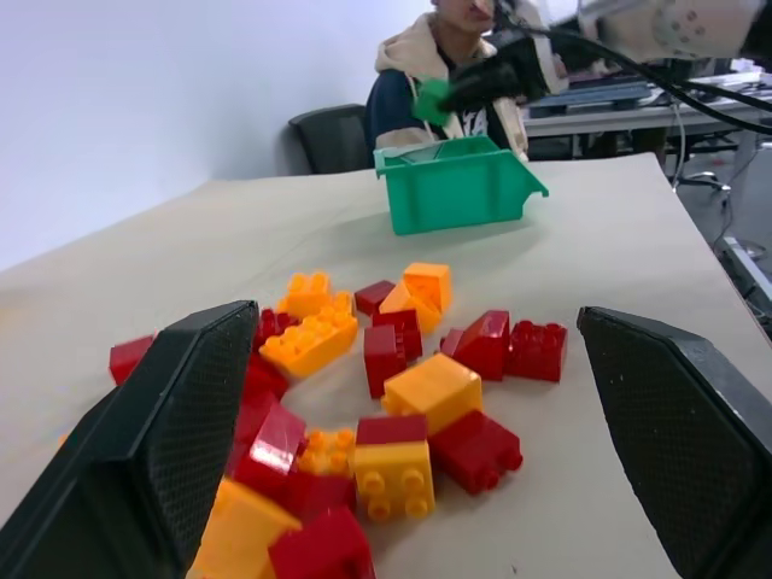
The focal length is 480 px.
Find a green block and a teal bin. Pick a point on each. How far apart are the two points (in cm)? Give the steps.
Green block: at (432, 91), depth: about 45.3 cm
Teal bin: at (438, 199), depth: about 50.0 cm
Gap across the image: about 9.6 cm
Depth gap = 50.0 - 45.3 = 4.7 cm
Distance = sqrt(gap across the image^2 + depth gap^2) = sqrt(9.6^2 + 4.7^2) = 10.7 cm
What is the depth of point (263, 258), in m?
0.51
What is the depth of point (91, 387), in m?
0.32
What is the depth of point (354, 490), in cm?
20.4
